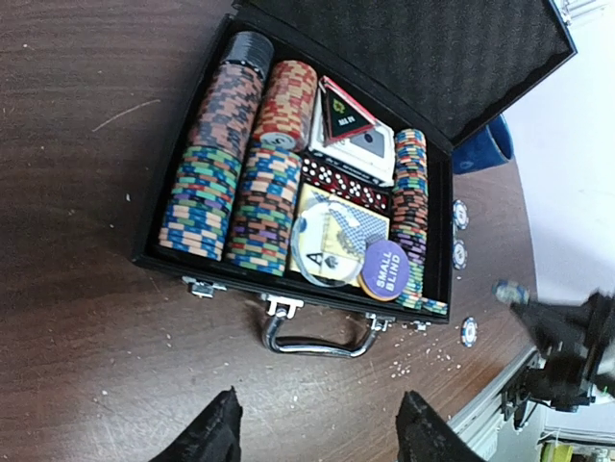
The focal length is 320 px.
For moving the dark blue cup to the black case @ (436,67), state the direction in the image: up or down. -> up
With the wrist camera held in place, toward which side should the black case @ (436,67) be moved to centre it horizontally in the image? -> left
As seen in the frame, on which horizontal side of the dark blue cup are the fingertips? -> left
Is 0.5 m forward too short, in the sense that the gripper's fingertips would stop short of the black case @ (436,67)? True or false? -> false
